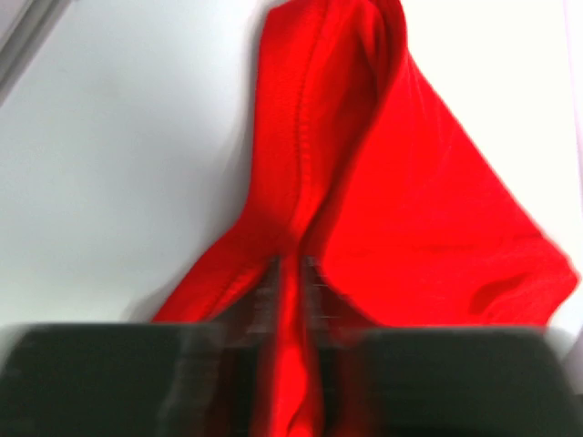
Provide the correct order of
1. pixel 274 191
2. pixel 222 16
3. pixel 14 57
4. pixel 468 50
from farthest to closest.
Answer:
pixel 468 50 > pixel 274 191 > pixel 222 16 > pixel 14 57

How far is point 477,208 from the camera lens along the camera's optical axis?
25.9 cm

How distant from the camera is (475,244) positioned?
27.7 cm

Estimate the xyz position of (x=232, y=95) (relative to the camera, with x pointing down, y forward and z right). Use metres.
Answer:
(-0.043, 0.121, -0.021)

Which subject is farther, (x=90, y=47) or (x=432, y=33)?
(x=432, y=33)

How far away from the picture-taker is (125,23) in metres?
0.096

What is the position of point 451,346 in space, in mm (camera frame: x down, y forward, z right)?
(12, 32, 14)

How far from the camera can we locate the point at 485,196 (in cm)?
25.9

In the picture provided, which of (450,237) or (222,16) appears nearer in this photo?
(222,16)

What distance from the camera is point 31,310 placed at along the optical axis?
107mm

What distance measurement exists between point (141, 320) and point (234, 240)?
0.046 meters

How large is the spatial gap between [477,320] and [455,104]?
228 mm

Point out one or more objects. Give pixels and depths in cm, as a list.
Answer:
- red t-shirt (410, 209): 20.7 cm

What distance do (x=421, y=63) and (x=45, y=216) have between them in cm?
17.2

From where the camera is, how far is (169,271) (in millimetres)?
131

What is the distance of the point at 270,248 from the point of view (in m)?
0.149

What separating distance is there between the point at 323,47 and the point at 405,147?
0.075 metres

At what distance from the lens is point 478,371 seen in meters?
0.030
